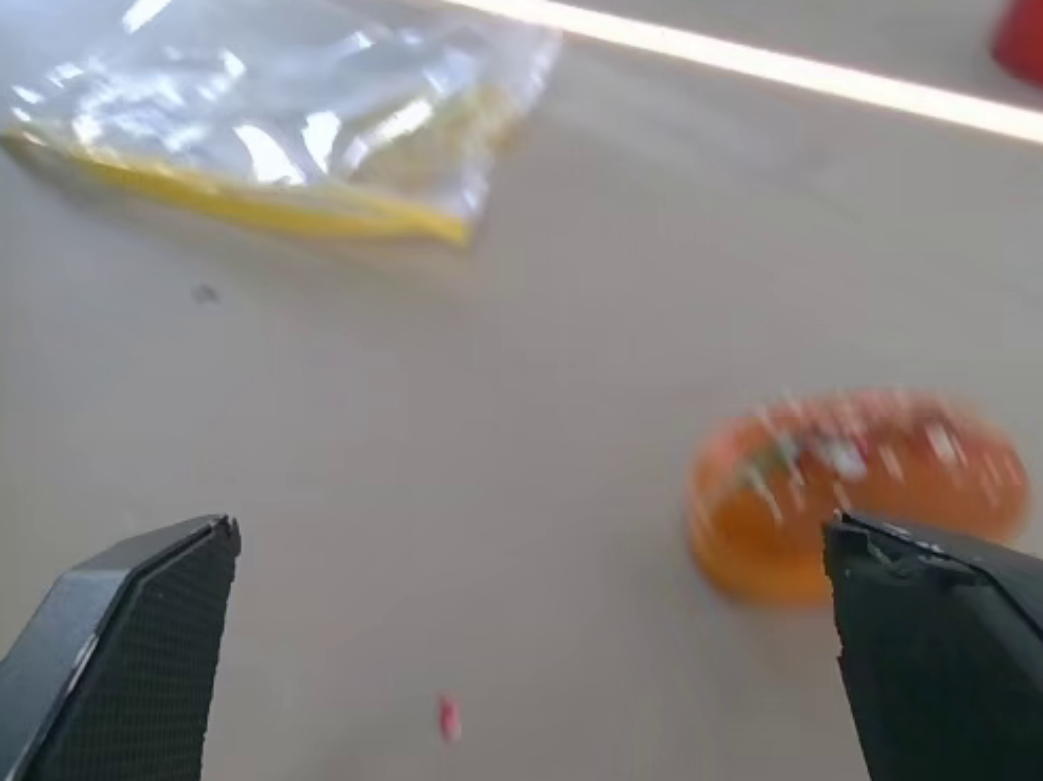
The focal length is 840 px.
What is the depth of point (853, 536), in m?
0.093
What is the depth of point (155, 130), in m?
0.346
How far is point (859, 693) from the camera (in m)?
0.090
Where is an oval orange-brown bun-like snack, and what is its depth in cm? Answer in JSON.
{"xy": [906, 456], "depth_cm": 18.8}
